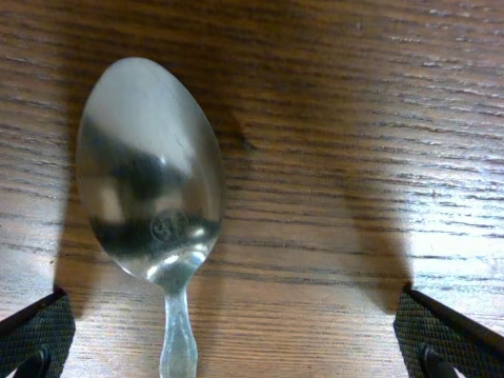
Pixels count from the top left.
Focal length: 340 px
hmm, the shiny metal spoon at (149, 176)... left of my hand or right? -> left
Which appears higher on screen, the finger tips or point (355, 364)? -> the finger tips
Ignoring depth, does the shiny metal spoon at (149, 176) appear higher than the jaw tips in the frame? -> yes
